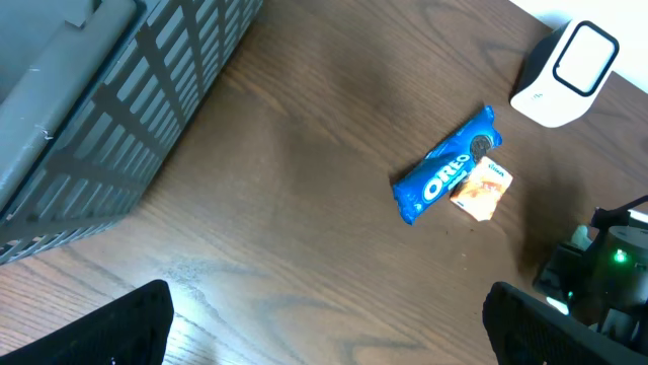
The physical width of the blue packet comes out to 0.054 m.
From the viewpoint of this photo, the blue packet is 0.414 m away.
